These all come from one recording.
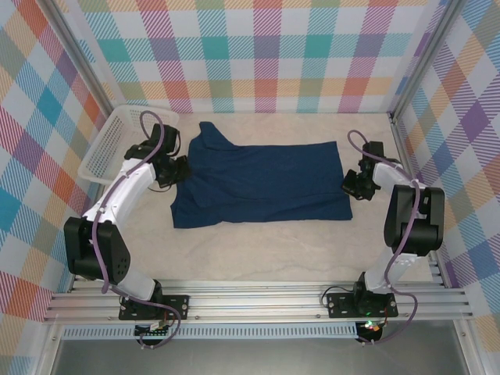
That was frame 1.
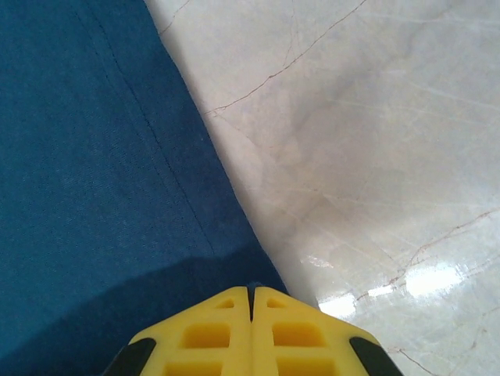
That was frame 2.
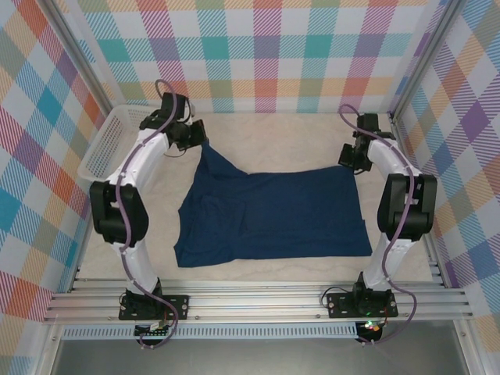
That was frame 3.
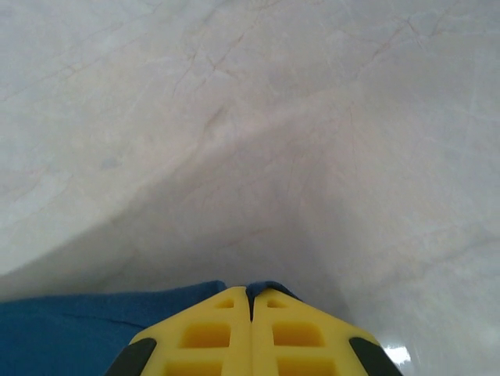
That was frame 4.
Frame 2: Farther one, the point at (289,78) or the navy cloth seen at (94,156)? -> The navy cloth seen at (94,156)
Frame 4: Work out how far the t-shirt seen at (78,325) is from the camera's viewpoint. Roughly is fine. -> Around 7 inches
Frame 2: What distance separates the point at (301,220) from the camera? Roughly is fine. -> Around 4 inches
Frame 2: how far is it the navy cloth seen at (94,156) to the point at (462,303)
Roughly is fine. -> Around 6 inches
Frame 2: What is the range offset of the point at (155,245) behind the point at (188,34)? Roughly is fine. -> Around 1 inch
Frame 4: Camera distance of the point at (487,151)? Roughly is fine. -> Around 6 inches
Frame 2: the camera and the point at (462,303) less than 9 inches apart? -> Yes
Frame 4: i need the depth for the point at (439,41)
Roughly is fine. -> Around 6 inches
